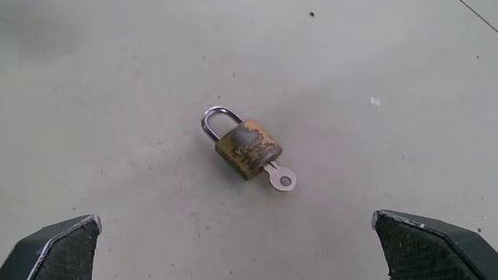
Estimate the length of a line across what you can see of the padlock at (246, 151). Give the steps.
Real size ≈ 2.3 cm
Edges: (232, 167), (266, 132)
Size in the image = √((266 − 232)² + (167 − 132)²) = 49 px
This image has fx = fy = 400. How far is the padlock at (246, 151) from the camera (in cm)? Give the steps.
Depth = focal length × real size / size in the image = 400 × 2.3 / 49 = 18.8 cm
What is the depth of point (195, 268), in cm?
17.2
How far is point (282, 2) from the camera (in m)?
0.243
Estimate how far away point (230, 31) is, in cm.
23.4
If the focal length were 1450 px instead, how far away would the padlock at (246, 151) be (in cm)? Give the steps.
Depth = focal length × real size / size in the image = 1450 × 2.3 / 49 = 68.1 cm
